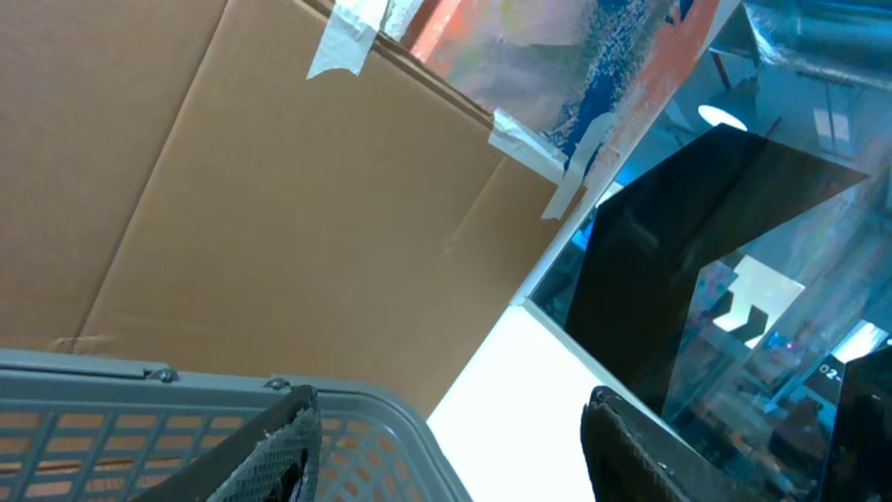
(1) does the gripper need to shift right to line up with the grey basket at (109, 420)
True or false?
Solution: False
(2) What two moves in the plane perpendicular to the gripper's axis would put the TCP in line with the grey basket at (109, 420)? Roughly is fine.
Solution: Left: 27 centimetres, down: 20 centimetres
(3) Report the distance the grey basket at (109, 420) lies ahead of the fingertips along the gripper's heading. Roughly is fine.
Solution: 19 centimetres
